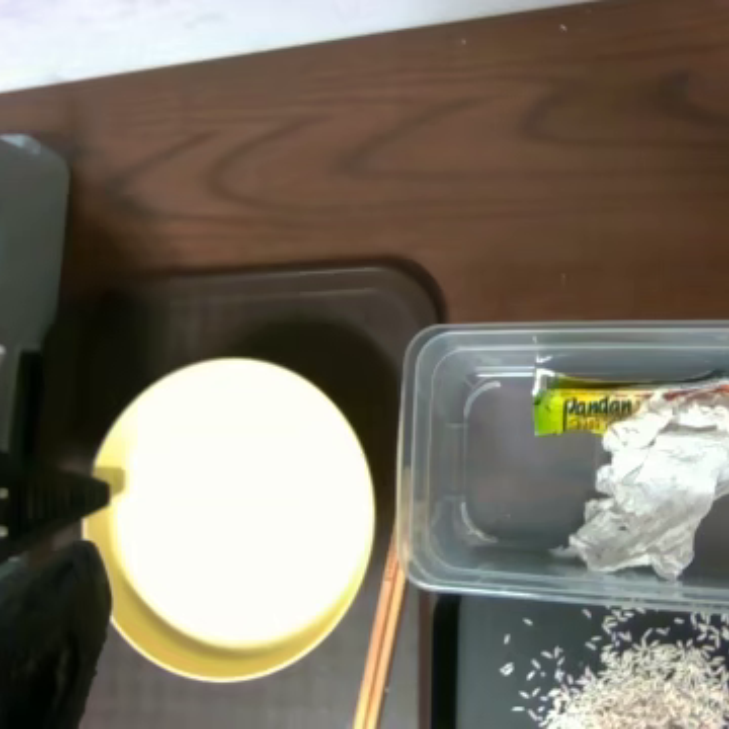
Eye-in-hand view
L/R of the wooden chopstick w.r.t. gripper - Left
axial distance tip to the wooden chopstick - 0.244 m
